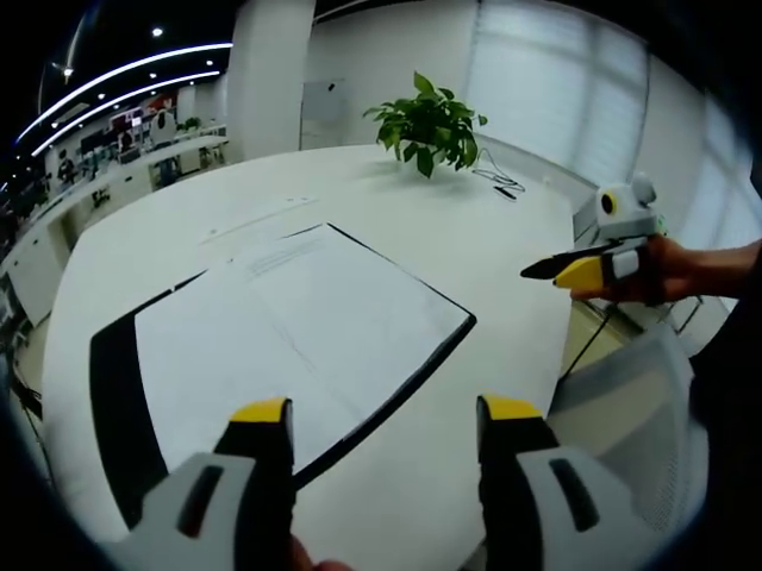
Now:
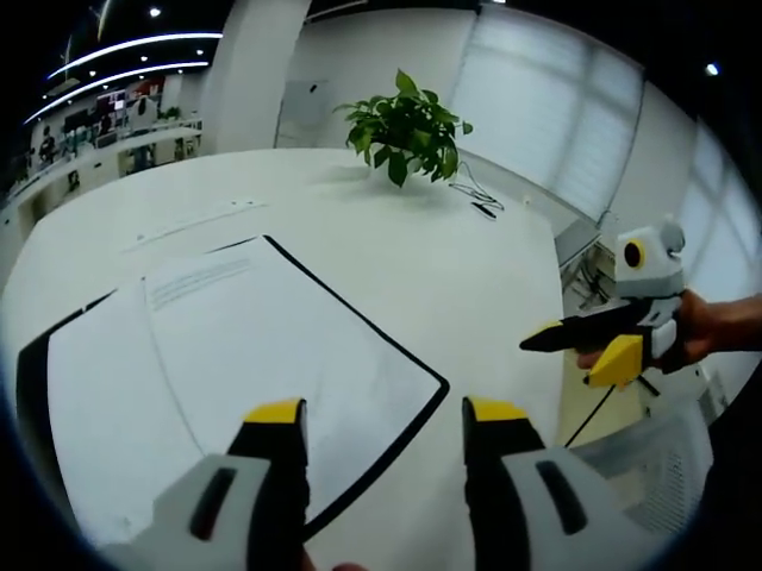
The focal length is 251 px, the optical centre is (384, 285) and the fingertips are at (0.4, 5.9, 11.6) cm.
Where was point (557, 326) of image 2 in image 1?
[549, 259]
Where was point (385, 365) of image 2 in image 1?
[431, 304]
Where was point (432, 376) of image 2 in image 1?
[463, 311]
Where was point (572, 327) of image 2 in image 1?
[561, 260]
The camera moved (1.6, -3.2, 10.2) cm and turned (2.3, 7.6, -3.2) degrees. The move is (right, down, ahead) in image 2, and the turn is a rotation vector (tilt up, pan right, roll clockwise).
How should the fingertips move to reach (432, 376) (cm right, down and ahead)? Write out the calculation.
In image 1: (463, 311)
Lens distortion: too large to triangulate
Estimated depth ≈ 21.3 cm
Right of the camera ≈ 4.4 cm
Down from the camera ≈ 8.2 cm
From the fingertips = (right, down, depth) − fingertips = (4.4, 8.2, 21.3) − (0.4, 5.9, 11.6) = (4.0, 2.3, 9.7) cm
Between the fingers? no
